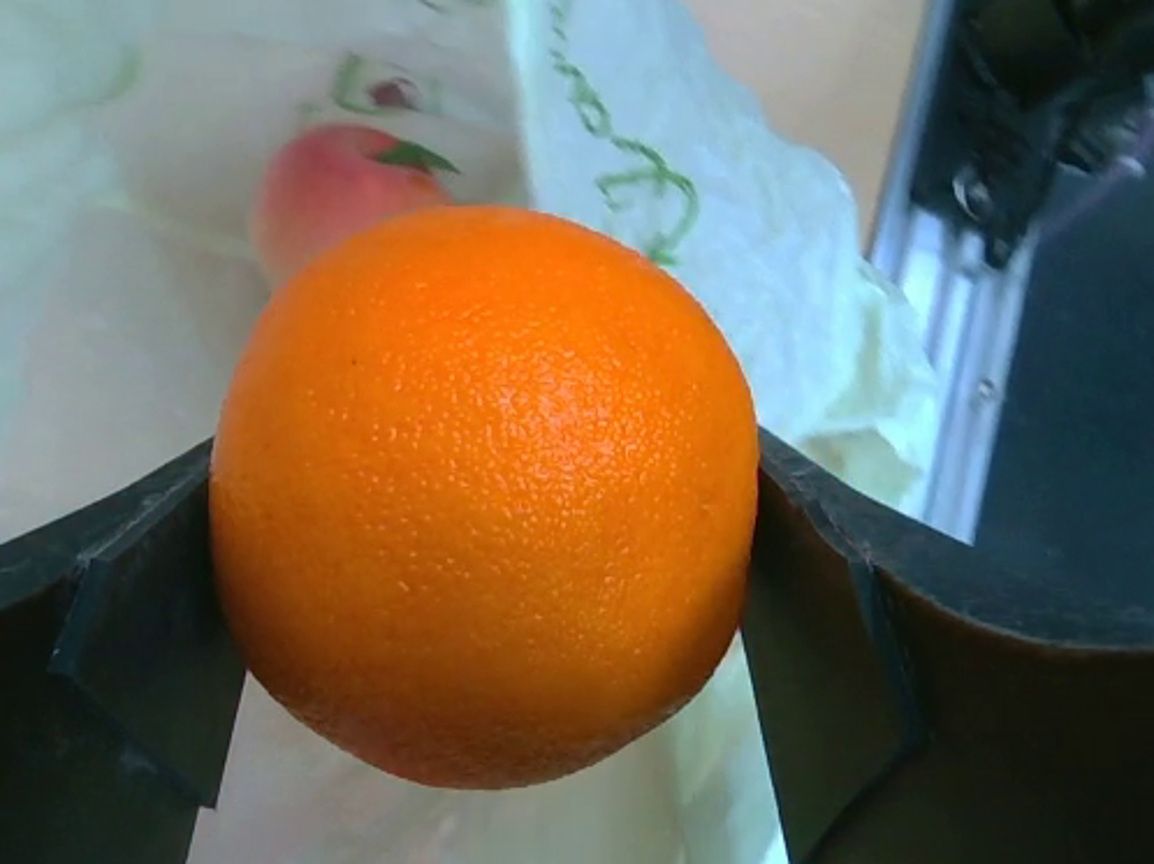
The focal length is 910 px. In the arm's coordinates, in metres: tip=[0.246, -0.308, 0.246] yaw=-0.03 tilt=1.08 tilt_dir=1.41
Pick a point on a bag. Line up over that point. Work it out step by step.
Bag: pixel (22, 235)
Spot straight below the gripper: (499, 435)
Gap right in the image ≈ -0.141 m
Gap up in the image ≈ 0.088 m
Image right, in the arm's axes = (cos(yaw), sin(yaw)) = (cos(-0.03), sin(-0.03)) = (1.000, -0.030)
Image up, in the arm's axes = (-sin(yaw), cos(yaw)) = (0.030, 1.000)
Move = gap right · image right + gap up · image up = -0.141 · (1.000, -0.030) + 0.088 · (0.030, 1.000) = (-0.138, 0.092) m
New position = tip + move = (0.246, -0.308) + (-0.138, 0.092) = (0.108, -0.216) m
Length of the move = √((-0.138)² + 0.092²) = 0.166 m
Already lined up (within 0.02 m)? 0.166 ≥ 0.02, so no
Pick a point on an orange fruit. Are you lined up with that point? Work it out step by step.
Orange fruit: pixel (480, 489)
Spot straight below the gripper: (499, 435)
Gap right in the image ≈ -0.014 m
Gap up in the image ≈ -0.009 m
Image right, in the arm's axes = (cos(yaw), sin(yaw)) = (cos(-0.03), sin(-0.03)) = (1.000, -0.030)
Image up, in the arm's axes = (-sin(yaw), cos(yaw)) = (0.030, 1.000)
Move = gap right · image right + gap up · image up = -0.014 · (1.000, -0.030) + (-0.009) · (0.030, 1.000) = (-0.014, -0.009) m
New position = tip + move = (0.246, -0.308) + (-0.014, -0.009) = (0.232, -0.317) m
Length of the move = √((-0.014)² + (-0.009)²) = 0.017 m
Lined up (within 0.02 m)? 0.017 < 0.02, so yes
